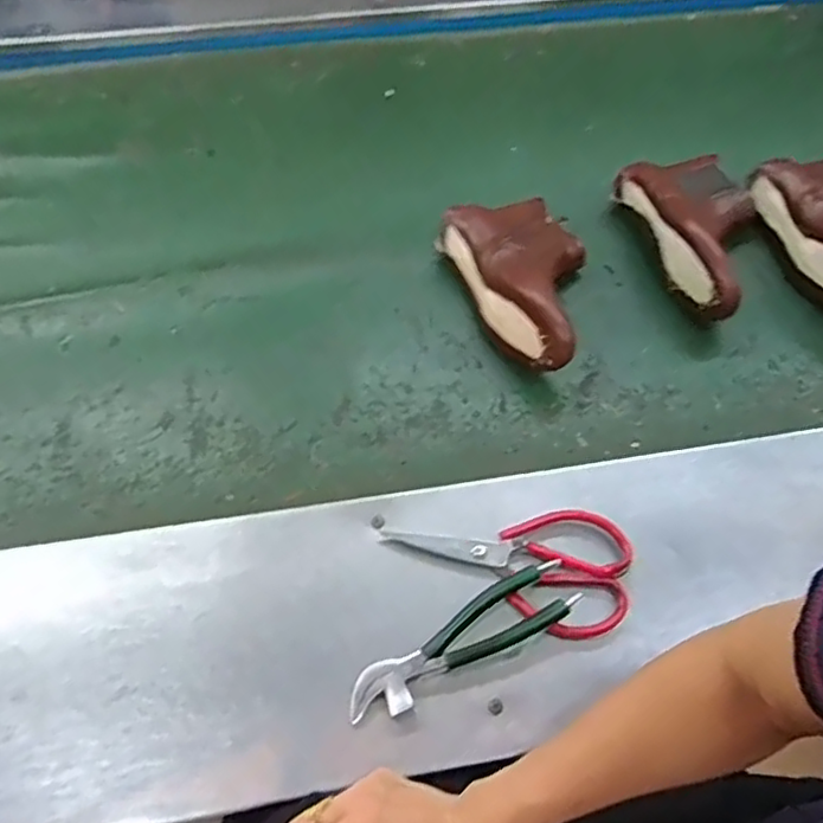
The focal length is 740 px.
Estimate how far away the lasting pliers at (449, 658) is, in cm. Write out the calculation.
Edges: (353, 726), (573, 595)
Physical size across the line of sight: about 19.8 cm
Apparent size = sqrt((573 - 353)^2 + (726 - 595)^2) = 256 px
Depth = focal length * physical size / apparent size = 740 * 19.8 / 256 = 57.2 cm
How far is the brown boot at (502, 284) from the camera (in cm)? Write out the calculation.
Edges: (460, 205), (559, 369)
Physical size across the line of sight: about 20.0 cm
Apparent size = sqrt((559 - 460)^2 + (369 - 205)^2) = 192 px
Depth = focal length * physical size / apparent size = 740 * 20.0 / 192 = 77.1 cm
